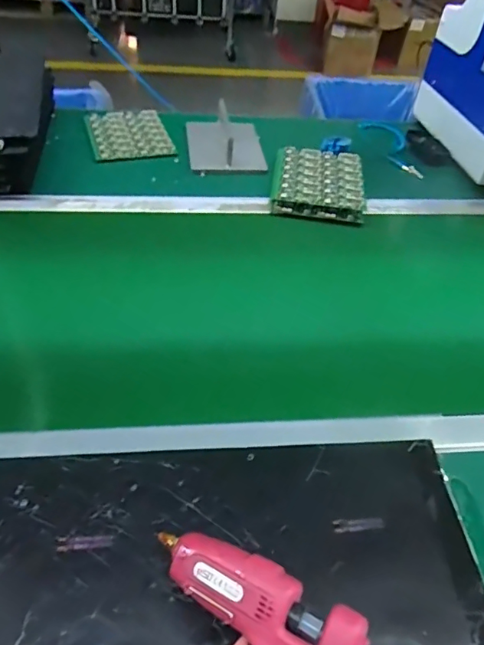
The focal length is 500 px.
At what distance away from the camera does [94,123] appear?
3.203 ft

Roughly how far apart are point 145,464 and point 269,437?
13.3 centimetres

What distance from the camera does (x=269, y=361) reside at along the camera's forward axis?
98.9 cm

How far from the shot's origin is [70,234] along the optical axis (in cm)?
78.7

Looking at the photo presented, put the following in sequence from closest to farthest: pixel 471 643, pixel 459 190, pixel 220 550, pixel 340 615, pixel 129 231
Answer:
pixel 340 615 < pixel 220 550 < pixel 471 643 < pixel 129 231 < pixel 459 190

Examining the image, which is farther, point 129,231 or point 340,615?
point 129,231

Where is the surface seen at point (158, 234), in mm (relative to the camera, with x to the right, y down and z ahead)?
(-141, -150, 847)

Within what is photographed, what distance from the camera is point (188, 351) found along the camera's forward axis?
36.56 inches

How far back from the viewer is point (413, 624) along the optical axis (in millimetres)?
432

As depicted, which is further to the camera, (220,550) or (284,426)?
(284,426)

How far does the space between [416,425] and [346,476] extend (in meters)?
0.10

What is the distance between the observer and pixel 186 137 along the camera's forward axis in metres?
0.98

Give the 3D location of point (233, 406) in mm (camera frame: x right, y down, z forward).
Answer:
(-16, 166, 991)

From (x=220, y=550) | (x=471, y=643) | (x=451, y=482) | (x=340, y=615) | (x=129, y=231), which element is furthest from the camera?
(x=129, y=231)

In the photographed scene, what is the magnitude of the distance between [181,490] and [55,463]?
130 millimetres

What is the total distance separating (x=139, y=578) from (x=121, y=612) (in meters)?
0.03

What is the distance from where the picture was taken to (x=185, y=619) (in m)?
0.41

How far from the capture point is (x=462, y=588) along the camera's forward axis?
451mm

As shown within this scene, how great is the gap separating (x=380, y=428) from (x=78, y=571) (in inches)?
13.02

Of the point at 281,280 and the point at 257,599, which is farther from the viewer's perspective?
the point at 281,280

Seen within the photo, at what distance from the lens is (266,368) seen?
0.99 m

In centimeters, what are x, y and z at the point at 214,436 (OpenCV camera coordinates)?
(-3.0, 12.1, 53.3)
